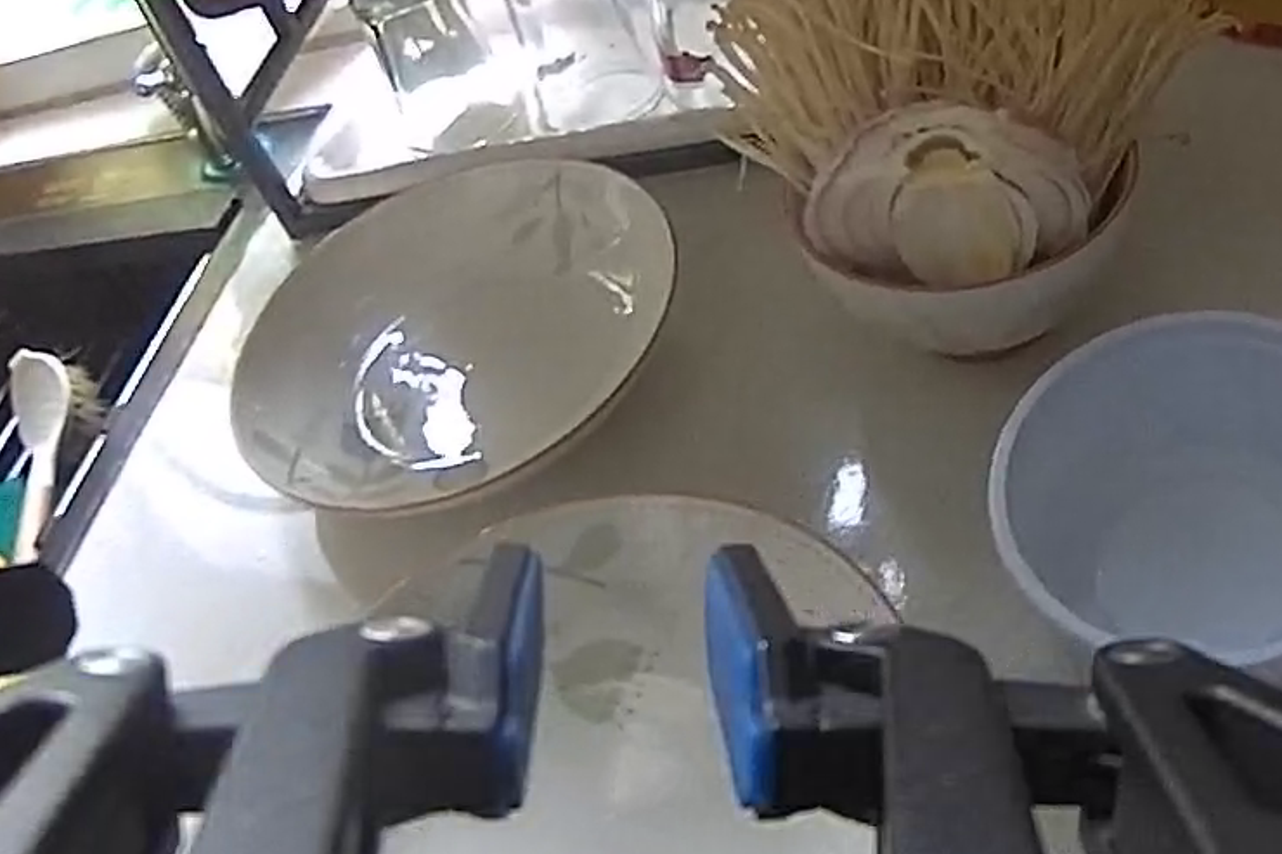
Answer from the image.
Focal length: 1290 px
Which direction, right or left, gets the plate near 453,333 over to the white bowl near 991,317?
right
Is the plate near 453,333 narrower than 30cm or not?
Yes
